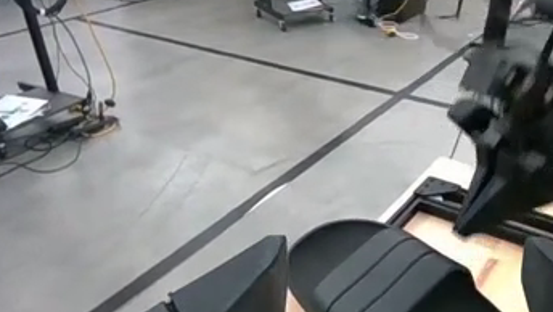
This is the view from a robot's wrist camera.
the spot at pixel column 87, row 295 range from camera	1.978 meters
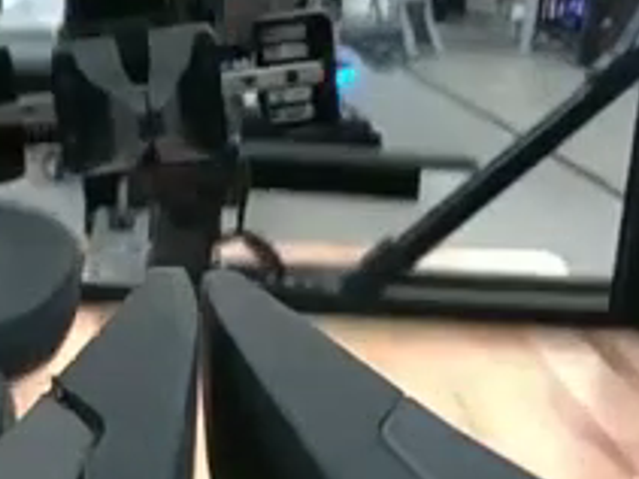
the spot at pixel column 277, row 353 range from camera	0.085 meters
